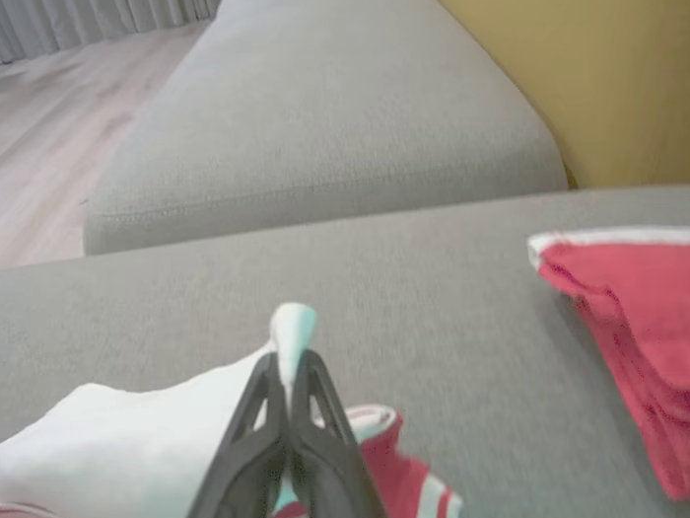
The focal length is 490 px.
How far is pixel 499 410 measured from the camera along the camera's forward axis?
0.218 metres

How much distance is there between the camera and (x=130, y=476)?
4.73 inches

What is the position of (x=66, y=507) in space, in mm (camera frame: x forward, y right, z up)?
(123, -80, -71)

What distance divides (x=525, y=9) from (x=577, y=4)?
15.6 cm

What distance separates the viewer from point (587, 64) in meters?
0.556

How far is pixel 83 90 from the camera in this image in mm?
2413

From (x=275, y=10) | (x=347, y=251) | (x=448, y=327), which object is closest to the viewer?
(x=448, y=327)

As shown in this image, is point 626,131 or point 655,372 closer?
point 655,372

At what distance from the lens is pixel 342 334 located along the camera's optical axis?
265mm

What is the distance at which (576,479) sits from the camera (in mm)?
190

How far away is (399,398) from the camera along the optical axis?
22.6 cm

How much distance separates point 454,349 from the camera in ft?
0.820

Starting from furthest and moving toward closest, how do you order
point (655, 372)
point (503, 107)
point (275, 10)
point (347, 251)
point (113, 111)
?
point (113, 111) > point (275, 10) > point (503, 107) > point (347, 251) > point (655, 372)

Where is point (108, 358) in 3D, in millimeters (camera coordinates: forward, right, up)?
(264, -137, -57)

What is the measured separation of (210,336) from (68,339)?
0.319 feet

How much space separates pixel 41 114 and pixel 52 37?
5.308ft

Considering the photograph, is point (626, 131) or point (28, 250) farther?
point (28, 250)

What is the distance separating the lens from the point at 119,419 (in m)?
0.133

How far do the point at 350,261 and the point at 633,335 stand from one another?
0.563ft

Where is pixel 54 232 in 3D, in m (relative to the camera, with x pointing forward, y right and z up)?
(1.238, -0.779, 0.077)

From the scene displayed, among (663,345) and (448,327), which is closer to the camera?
(663,345)

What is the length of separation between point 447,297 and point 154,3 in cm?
369.6

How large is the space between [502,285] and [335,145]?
0.994 feet
